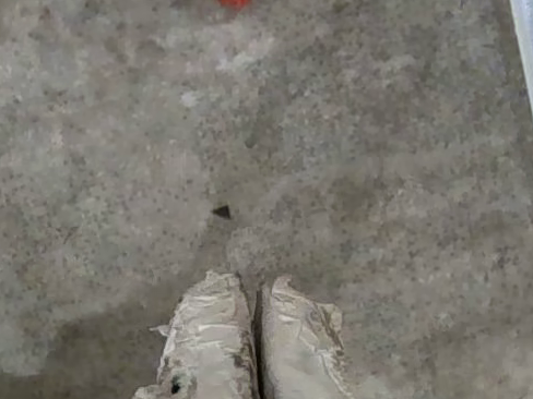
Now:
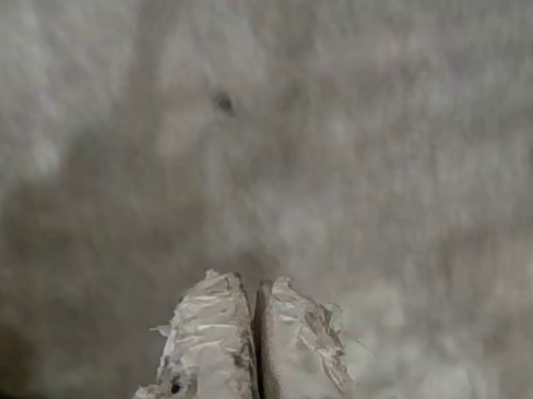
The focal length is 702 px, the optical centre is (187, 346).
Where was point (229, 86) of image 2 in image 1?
[228, 199]
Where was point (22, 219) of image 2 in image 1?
[38, 315]
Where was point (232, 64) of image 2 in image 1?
[231, 180]
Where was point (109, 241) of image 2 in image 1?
[117, 335]
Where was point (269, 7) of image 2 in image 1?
[263, 133]
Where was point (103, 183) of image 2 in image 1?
[114, 282]
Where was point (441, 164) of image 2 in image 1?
[420, 268]
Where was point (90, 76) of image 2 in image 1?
[106, 189]
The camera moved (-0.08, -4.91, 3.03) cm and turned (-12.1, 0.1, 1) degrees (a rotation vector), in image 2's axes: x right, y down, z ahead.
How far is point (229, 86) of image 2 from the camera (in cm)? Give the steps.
In image 1: (228, 199)
Lens distortion: small
Corrected for the turn = (228, 199) rotated by (12.1, -0.1, -1) degrees = (226, 34)
Parallax in y = 34 - 86 = -52 px
Pixels from centre = 34 - 346 = -312 px
Depth = (focal length * move down - pixels from centre * move ahead) / parallax = (702 * (-4.91) - (-312) * 3.03) / (-52) = (-3446.82 - (-945.36)) / (-52) = -2501.46 / (-52) = 48.1 cm
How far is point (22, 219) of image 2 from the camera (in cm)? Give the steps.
In image 1: (38, 315)
Lens distortion: small
Corrected for the turn = (38, 315) rotated by (12.1, -0.1, -1) degrees = (30, 165)
Parallax in y = 165 - 219 = -54 px
Pixels from centre = 165 - 346 = -181 px
Depth = (focal length * move down - pixels from centre * move ahead) / parallax = (702 * (-4.91) - (-181) * 3.03) / (-54) = (-3446.82 - (-548.43)) / (-54) = -2898.39 / (-54) = 53.7 cm
